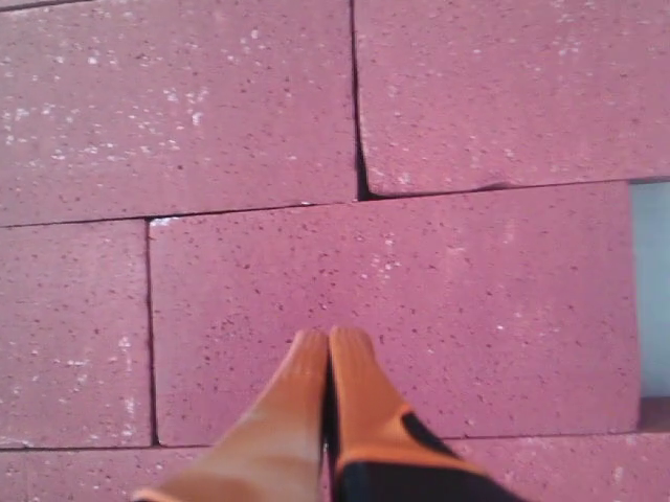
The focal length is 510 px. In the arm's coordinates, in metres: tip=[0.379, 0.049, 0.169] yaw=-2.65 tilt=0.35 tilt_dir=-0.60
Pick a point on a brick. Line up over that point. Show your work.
Brick: at (398, 314)
Spot straight below the gripper: (373, 279)
Error right in the image: about 0.013 m
Error up in the image: about -0.016 m
Image right, in the arm's axes = (cos(yaw), sin(yaw)) = (cos(-2.65), sin(-2.65)) = (-0.882, -0.472)
Image up, in the arm's axes = (-sin(yaw), cos(yaw)) = (0.472, -0.882)
Move = error right * image right + error up * image up = 0.013 * (-0.882, -0.472) + (-0.016) * (0.472, -0.882) = (-0.019, 0.008) m
Goal = tip + move = (0.379, 0.049) + (-0.019, 0.008) = (0.360, 0.057) m
Length of the move = sqrt((-0.019)^2 + 0.008^2) = 0.021 m
Lined up before moving (within 0.02 m)? 0.021 >= 0.02, so no
